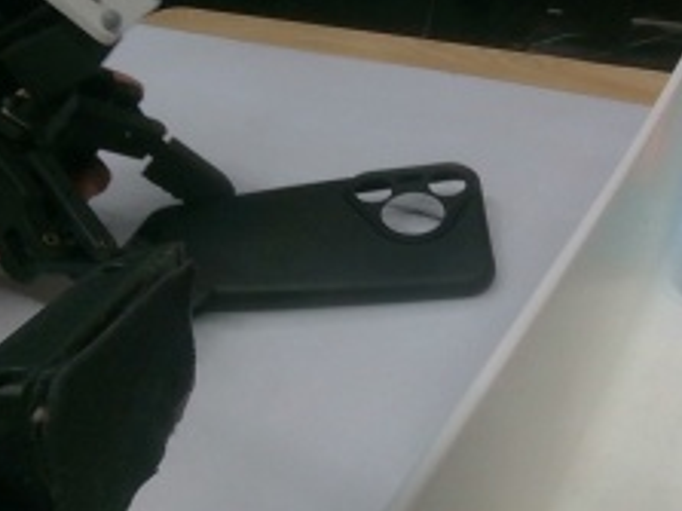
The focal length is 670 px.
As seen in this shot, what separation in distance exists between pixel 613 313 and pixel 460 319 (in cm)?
7.5

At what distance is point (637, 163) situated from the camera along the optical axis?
0.587 ft

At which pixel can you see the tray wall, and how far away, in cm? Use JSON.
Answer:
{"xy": [521, 338], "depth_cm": 12.9}

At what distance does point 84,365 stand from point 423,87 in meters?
0.404

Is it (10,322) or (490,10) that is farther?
(490,10)

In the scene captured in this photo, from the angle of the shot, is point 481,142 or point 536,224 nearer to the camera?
point 536,224

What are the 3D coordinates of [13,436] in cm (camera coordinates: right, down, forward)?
(-3.0, 1.7, 6.4)

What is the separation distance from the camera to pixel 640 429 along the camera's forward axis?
0.692 ft

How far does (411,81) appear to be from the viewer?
1.494 ft

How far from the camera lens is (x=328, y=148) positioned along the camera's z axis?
395 millimetres

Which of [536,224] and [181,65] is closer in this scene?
[536,224]

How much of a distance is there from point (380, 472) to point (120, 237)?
19.9cm

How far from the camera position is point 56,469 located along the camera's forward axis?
0.066 m

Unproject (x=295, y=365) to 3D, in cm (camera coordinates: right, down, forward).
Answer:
(-1.7, 4.3, 26.2)

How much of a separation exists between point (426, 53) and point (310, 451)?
396 millimetres

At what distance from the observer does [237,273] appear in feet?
0.966

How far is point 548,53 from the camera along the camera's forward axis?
1917 mm

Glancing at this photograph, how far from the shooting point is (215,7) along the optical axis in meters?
1.619
